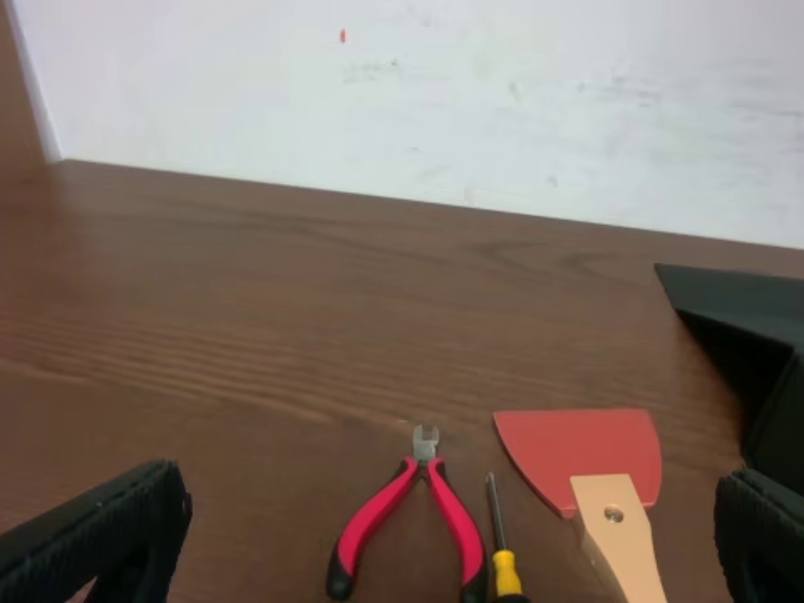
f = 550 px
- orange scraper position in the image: x=587, y=469
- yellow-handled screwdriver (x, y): x=503, y=553
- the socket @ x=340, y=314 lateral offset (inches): Not in this picture.
